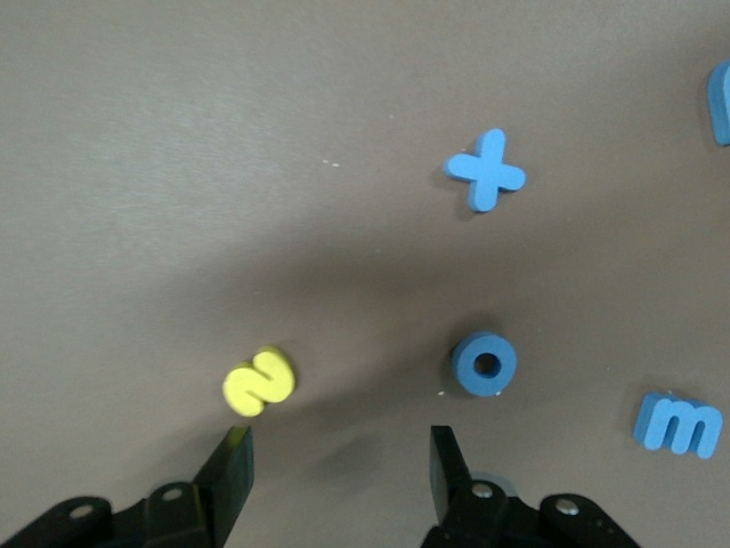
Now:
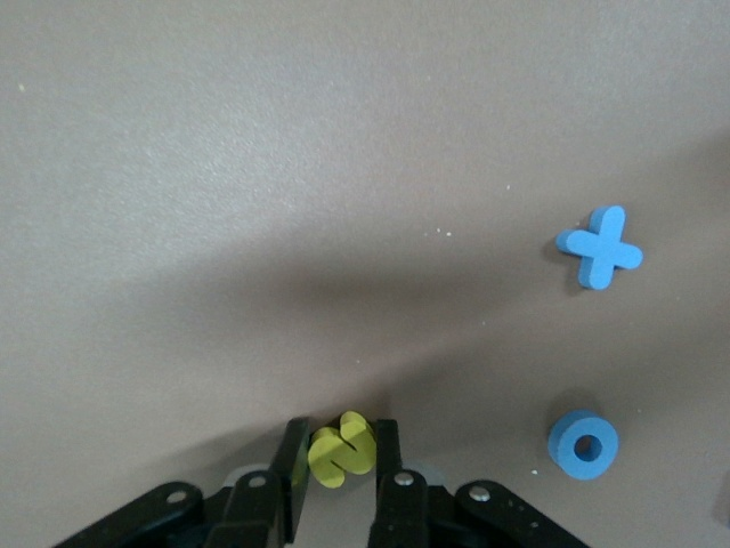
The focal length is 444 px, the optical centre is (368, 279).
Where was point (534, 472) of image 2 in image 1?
[441, 393]
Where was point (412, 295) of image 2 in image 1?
[304, 226]
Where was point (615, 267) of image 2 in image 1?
[499, 189]
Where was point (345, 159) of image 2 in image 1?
[227, 96]
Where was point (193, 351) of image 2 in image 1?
[93, 289]
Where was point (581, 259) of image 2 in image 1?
[469, 184]
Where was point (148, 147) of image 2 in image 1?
[28, 91]
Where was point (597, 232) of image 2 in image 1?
[479, 155]
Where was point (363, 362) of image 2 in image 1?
[262, 293]
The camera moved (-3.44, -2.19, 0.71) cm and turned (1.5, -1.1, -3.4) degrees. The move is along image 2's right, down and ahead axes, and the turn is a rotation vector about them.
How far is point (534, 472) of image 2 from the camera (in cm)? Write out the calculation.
Same point in image 1: (441, 393)
Lens distortion: small
With the camera's turn undone = (441, 393) rotated by (-1.5, 1.1, 3.4) degrees = (443, 410)
Disparity in x = 443 - 534 = -91 px
Pixels from centre = 443 - 368 = 75 px
Depth = (focal length · move right - pixels from centre · move ahead) / disparity = (444 · (-3.44) - 75 · 0.71) / (-91) = (-1527.36 - 53.25) / (-91) = -1580.61 / (-91) = 17.4 cm
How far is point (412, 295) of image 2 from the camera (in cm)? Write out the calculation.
Same point in image 1: (304, 226)
Lens distortion: small
With the camera's turn undone = (304, 226) rotated by (-1.5, 1.1, 3.4) degrees = (316, 234)
Disparity in x = 316 - 412 = -96 px
Pixels from centre = 316 - 368 = -52 px
Depth = (focal length · move right - pixels from centre · move ahead) / disparity = (444 · (-3.44) - (-52) · 0.71) / (-96) = (-1527.36 - (-36.92)) / (-96) = -1490.44 / (-96) = 15.5 cm
